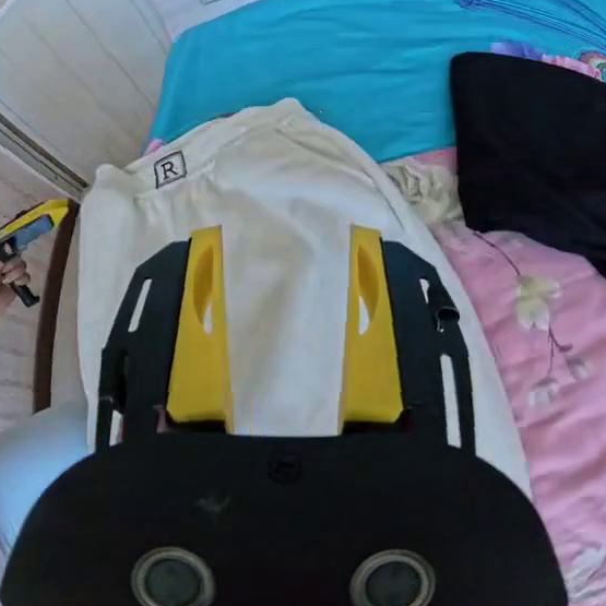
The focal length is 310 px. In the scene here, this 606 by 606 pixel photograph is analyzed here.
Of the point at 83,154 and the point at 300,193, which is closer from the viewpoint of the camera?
the point at 300,193

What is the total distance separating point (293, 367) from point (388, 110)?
320 millimetres

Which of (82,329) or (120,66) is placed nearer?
(82,329)

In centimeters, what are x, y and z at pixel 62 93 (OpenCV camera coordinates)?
(-82.1, -65.3, 66.5)

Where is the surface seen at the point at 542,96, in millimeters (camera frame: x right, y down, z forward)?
(295, -223, 244)

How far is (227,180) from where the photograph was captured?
31.4cm

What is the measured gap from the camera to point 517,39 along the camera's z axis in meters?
0.294

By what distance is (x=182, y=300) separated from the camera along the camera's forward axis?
0.278 feet

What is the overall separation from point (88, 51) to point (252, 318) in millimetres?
972

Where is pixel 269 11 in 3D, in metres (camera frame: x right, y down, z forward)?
(-0.060, -0.543, 0.402)

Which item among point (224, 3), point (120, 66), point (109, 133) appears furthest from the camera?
point (109, 133)

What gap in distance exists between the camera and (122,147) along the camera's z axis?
979mm

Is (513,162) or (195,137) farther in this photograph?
(195,137)

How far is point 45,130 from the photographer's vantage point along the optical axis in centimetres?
79.8

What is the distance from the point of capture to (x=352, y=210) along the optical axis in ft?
0.868

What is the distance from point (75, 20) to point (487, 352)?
111.8cm

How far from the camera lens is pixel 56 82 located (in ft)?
2.024

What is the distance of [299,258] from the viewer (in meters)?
0.270

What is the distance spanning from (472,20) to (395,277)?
1.846ft

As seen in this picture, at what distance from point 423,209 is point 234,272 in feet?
0.653

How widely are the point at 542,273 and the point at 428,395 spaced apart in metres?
0.267

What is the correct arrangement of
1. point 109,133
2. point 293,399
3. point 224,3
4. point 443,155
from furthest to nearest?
point 109,133, point 224,3, point 443,155, point 293,399

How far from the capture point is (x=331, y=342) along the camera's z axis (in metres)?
0.248
